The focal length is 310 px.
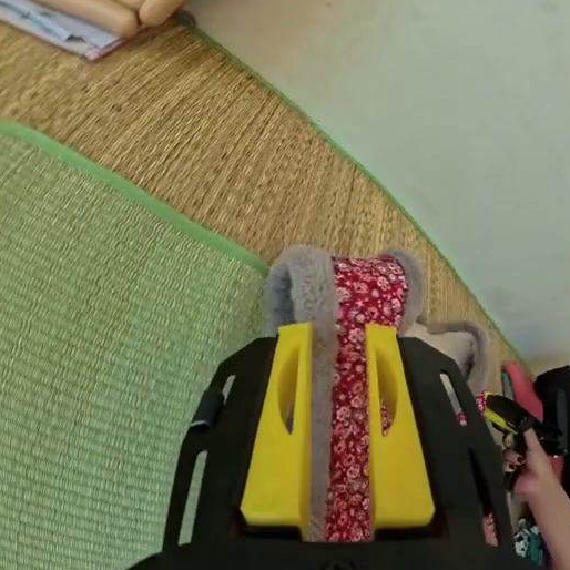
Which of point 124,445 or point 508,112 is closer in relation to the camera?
point 124,445

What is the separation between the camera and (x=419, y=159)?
407mm

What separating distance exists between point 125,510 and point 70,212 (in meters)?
0.199

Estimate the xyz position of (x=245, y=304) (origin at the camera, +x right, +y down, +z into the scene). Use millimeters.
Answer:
(-32, 15, 253)

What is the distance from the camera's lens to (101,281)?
0.196 meters

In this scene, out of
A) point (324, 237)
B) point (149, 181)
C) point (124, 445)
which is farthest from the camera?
point (324, 237)

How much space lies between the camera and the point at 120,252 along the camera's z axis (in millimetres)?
209

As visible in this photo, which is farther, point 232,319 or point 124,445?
point 232,319

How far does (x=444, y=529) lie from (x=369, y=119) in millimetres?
441

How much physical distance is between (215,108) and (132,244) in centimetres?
18.2

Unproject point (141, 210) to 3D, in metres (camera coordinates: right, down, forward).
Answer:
(-0.109, -0.059, 0.227)

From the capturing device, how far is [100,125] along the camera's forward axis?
22.6 centimetres

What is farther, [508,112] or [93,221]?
[508,112]

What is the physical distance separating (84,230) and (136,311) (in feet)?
0.227

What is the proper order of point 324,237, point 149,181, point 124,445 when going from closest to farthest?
1. point 124,445
2. point 149,181
3. point 324,237

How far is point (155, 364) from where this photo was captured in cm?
19.8

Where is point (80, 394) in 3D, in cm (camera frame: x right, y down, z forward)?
(-13.0, 6.0, 16.6)

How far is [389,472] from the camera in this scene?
2.42 inches

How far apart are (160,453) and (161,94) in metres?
0.307

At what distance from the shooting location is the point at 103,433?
16.4cm

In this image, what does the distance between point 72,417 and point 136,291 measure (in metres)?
0.093

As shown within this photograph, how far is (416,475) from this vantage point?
0.059 meters

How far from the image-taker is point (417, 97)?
0.337m
